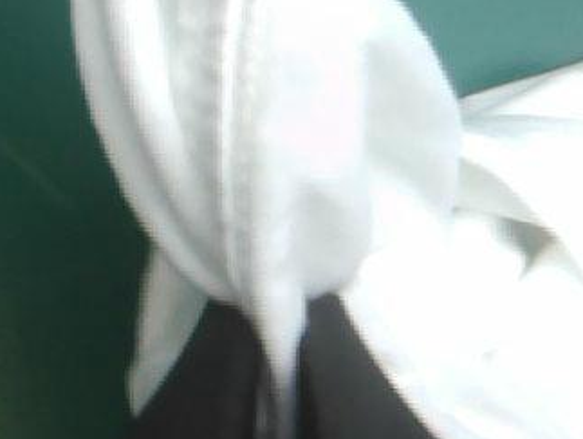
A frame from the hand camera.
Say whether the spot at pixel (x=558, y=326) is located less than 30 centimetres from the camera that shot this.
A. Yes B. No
A.
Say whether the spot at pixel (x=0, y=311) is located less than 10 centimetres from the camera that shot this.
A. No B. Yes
A.
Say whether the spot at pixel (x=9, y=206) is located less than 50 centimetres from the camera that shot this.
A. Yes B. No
A.
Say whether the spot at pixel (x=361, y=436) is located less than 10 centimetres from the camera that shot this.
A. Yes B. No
A.
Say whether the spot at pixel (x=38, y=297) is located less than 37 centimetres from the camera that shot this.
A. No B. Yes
B.
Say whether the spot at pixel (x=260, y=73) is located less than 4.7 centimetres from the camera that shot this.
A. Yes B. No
B.
